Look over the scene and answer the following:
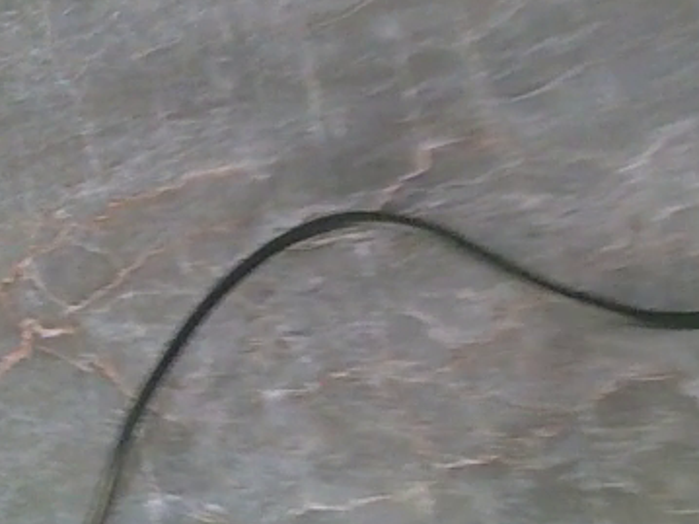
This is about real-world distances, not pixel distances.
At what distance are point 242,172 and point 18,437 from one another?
86 millimetres

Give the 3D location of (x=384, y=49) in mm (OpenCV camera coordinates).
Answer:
(8, -45, 165)

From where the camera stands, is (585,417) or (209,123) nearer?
(585,417)

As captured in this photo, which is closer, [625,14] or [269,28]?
[625,14]

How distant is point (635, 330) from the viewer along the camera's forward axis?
143mm

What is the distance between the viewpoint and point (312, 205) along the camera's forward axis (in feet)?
0.547

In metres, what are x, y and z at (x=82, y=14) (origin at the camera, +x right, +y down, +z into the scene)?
(-0.064, -0.060, 0.190)

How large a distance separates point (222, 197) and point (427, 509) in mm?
82

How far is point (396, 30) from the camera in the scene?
0.539ft

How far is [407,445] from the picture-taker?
15.5 cm

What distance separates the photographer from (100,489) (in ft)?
0.583

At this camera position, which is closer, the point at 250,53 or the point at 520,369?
the point at 520,369

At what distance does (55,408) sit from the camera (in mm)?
184

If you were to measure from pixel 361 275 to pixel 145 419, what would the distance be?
62 millimetres

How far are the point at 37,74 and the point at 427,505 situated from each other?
139 mm

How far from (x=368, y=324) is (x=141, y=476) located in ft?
0.215

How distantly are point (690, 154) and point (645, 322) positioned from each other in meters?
0.033

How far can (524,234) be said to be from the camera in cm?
15.2

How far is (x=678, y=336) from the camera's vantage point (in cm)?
14.1

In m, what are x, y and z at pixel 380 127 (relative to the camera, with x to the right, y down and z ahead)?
(0.007, -0.028, 0.164)

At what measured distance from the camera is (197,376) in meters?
0.172
